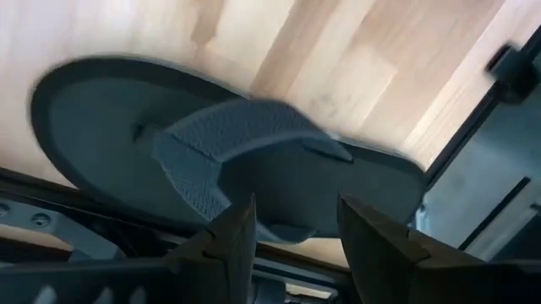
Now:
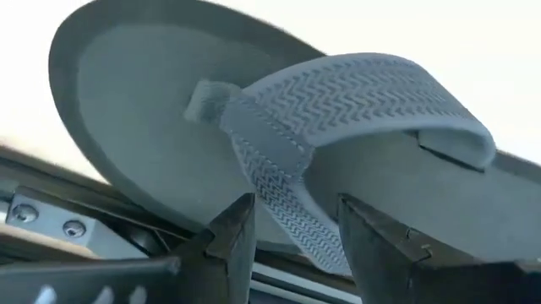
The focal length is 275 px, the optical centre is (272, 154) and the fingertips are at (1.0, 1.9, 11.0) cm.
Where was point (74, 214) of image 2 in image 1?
[40, 209]
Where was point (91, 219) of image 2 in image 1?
[55, 212]
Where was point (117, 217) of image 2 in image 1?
[77, 210]
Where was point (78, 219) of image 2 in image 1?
[43, 213]
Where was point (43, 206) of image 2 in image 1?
[13, 204]
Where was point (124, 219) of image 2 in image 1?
[84, 212]
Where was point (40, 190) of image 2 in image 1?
[12, 193]
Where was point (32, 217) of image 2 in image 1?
[5, 213]
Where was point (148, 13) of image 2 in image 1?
[103, 72]
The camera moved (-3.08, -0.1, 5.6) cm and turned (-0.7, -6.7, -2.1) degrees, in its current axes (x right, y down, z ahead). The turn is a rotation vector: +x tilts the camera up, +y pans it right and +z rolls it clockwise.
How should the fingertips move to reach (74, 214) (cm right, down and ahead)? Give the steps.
Match in image 1: (40, 209)
Lens distortion: small
With the camera's turn undone = (40, 209) rotated by (0.7, 6.7, 2.1) degrees = (89, 194)
Shift in y = 194 − 214 = -20 px
Pixels from centre = 194 − 154 = 40 px
Depth = (focal length × move down − pixels from centre × move ahead) / shift = (275 × (-0.1) − 40 × 5.6) / (-20) = (-27.5 − 224) / (-20) = -251.5 / (-20) = 12.6 cm
Right of the camera = (x − centre x) × depth / focal length = (74 − 272) × 12.6 / 275 = -9.1 cm
Down from the camera = (y − centre y) × depth / focal length = (214 − 154) × 12.6 / 275 = 2.7 cm
From the fingertips = (right, down, depth) − fingertips = (-9.1, 2.7, 12.6) − (1.0, 1.9, 11.0) = (-10.1, 0.8, 1.6) cm
Between the fingers? no
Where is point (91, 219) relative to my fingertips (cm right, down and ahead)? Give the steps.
Match in image 1: (55, 212)
Lens distortion: small
With the camera's turn undone = (55, 212) rotated by (0.7, 6.7, 2.1) degrees = (102, 197)
Shift in y = 197 − 219 = -22 px
Pixels from centre = 197 − 154 = 43 px
Depth = (focal length × move down − pixels from centre × move ahead) / shift = (275 × (-0.1) − 43 × 5.6) / (-22) = (-27.5 − 240.8) / (-22) = -268.3 / (-22) = 12.2 cm
Right of the camera = (x − centre x) × depth / focal length = (91 − 272) × 12.2 / 275 = -8.0 cm
Down from the camera = (y − centre y) × depth / focal length = (219 − 154) × 12.2 / 275 = 2.9 cm
From the fingertips = (right, down, depth) − fingertips = (-8.0, 2.9, 12.2) − (1.0, 1.9, 11.0) = (-9.0, 1.0, 1.2) cm
Between the fingers? no
